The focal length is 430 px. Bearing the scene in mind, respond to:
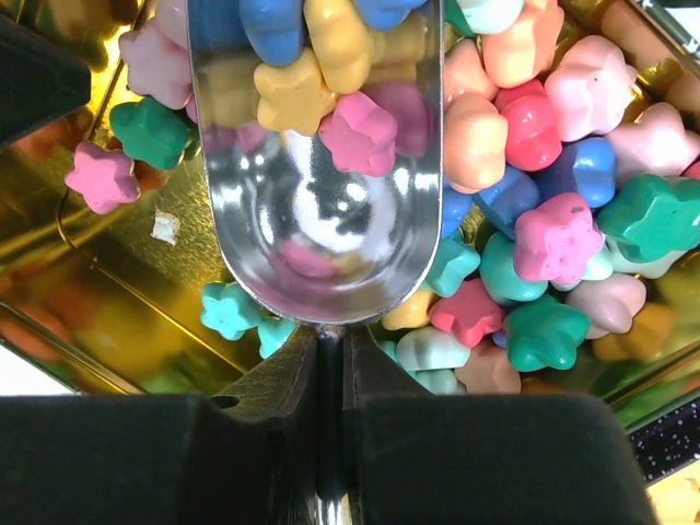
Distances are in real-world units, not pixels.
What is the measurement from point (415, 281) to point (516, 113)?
51mm

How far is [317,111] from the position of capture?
112mm

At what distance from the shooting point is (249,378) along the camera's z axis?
3.46 inches

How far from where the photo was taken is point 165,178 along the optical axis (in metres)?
0.155

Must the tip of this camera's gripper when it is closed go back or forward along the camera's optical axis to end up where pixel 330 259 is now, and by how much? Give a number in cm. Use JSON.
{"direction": "back", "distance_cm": 2.6}

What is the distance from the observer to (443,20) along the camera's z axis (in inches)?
3.72

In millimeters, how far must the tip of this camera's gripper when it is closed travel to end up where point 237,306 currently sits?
36

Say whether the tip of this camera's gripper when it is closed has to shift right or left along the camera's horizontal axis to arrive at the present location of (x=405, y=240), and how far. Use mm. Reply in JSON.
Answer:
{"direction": "right", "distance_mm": 20}

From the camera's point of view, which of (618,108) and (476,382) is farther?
(476,382)

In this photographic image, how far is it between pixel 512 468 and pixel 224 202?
0.335ft

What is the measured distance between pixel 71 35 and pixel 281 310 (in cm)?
11.4

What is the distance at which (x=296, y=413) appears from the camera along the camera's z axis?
6.6 centimetres

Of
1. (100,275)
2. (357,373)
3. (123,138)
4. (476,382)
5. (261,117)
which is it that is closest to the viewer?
(357,373)

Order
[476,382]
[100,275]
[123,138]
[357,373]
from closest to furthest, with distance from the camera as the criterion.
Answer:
[357,373]
[123,138]
[476,382]
[100,275]

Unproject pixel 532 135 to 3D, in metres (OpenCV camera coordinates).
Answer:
(0.047, -0.034, 0.112)

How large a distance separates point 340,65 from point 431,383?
0.110 m

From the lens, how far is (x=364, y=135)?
0.108 meters

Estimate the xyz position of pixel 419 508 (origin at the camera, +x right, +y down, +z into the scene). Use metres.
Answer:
(0.004, 0.016, 0.029)

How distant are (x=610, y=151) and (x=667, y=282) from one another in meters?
0.050

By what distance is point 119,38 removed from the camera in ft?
0.432

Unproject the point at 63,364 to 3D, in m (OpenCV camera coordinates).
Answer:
(-0.101, 0.035, 0.148)

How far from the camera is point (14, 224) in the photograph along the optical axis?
0.170 m

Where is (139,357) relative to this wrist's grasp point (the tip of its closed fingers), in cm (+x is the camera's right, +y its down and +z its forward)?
(-7.7, 1.6, 1.7)

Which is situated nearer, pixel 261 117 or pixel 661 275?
pixel 261 117

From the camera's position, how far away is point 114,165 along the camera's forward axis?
14.4 centimetres

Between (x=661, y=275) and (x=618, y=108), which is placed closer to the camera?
(x=618, y=108)

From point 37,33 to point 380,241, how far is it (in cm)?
13.0
